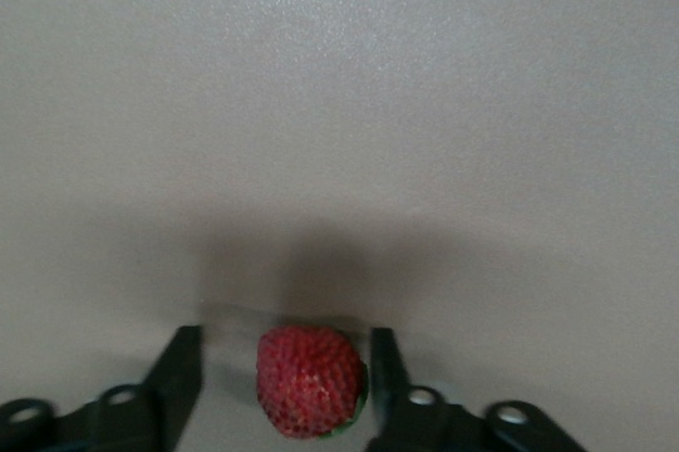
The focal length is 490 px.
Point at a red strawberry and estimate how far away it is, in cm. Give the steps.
Location: (313, 379)
Edges: (257, 382), (365, 382)
Span in the image = 365 - 257 = 108 px
Real span ≈ 3.0 cm
Depth = focal length × real span / span in the image = 490 × 3.0 / 108 = 13.6 cm
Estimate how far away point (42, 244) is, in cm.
15.6
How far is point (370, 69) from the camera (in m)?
0.149
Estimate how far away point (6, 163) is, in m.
0.154
